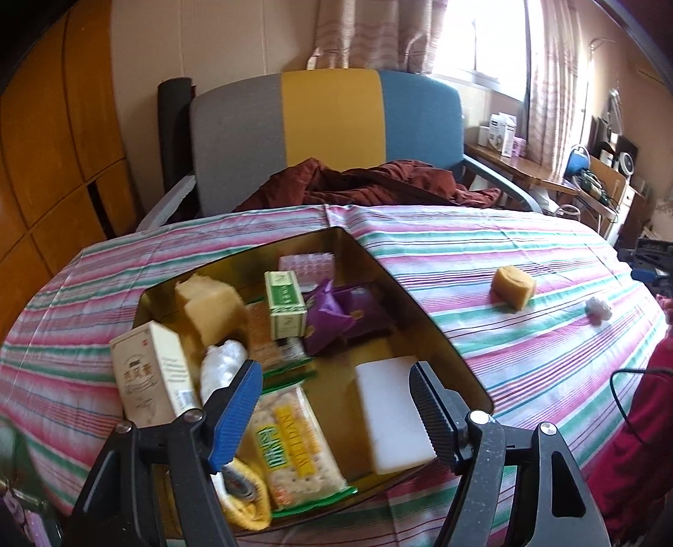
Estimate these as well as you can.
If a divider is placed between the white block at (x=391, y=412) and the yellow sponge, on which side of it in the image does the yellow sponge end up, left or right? right
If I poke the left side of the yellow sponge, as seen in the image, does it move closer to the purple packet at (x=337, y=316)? no
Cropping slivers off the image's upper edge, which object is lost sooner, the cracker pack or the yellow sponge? the yellow sponge
